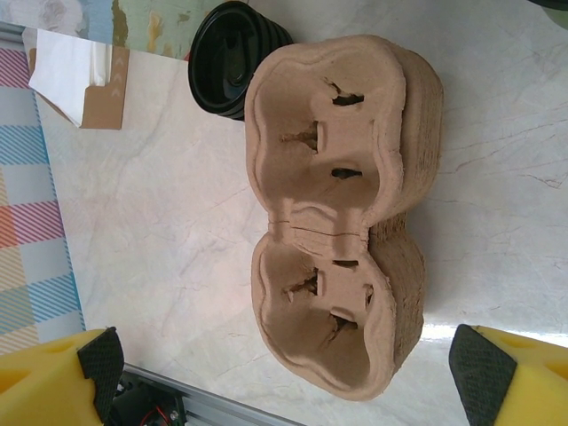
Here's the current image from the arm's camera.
Checking: how far is point 437,304 from my camera right now? In inches, please. Digits only.
10
Please identify which of point 504,156 and point 388,308 is nearest the camera.
point 388,308
Is the brown pulp cup carrier @ 337,203 at a shallower depth than point 458,193?
Yes.
Farther one, point 31,115 or point 91,383?
point 31,115
Point 317,73: less than 20in from camera?
Yes.
